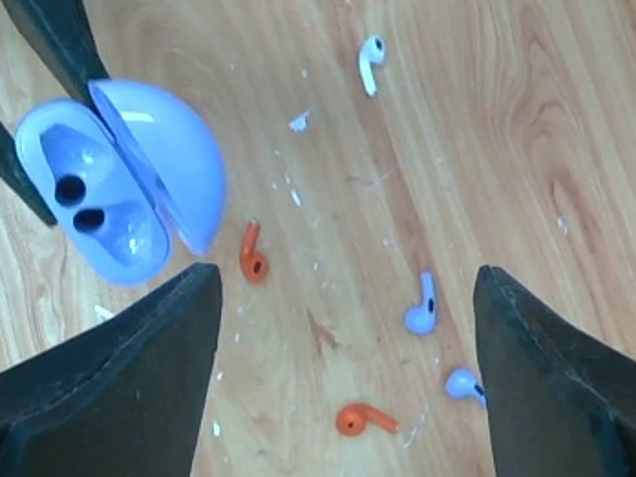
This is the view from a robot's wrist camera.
The true width of the lilac charging case is 4.1 centimeters.
Straight-line distance, the lilac earbud at (461, 386) to the lilac charging case at (128, 176): 25.4 centimeters.
Of the lilac charging case and the lilac earbud at (461, 386), the camera is closer to the lilac charging case.
